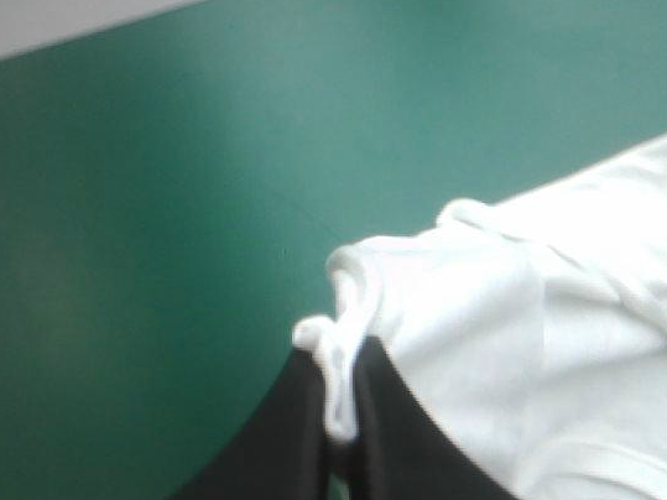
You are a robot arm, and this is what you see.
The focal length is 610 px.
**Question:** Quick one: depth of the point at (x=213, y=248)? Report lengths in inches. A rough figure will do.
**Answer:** approximately 19 inches

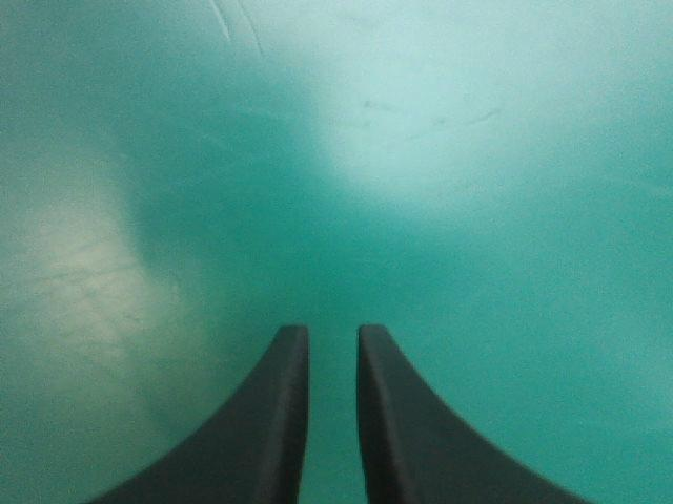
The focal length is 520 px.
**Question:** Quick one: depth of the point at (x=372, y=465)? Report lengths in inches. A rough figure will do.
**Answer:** approximately 4 inches

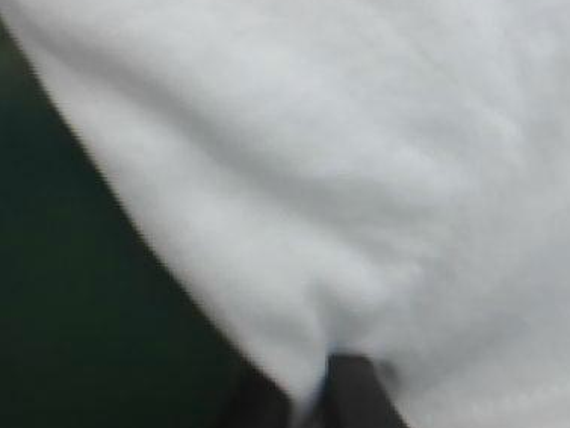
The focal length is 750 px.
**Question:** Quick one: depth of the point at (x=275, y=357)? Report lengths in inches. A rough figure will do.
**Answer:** approximately 4 inches

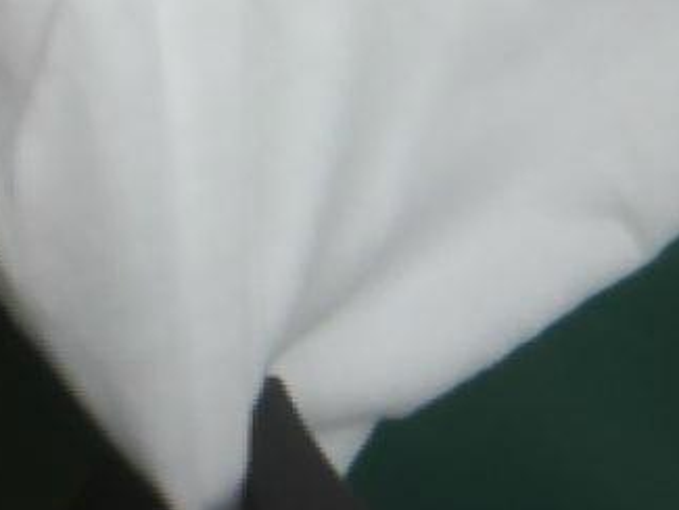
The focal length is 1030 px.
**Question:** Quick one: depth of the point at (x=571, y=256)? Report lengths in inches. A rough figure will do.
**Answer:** approximately 7 inches

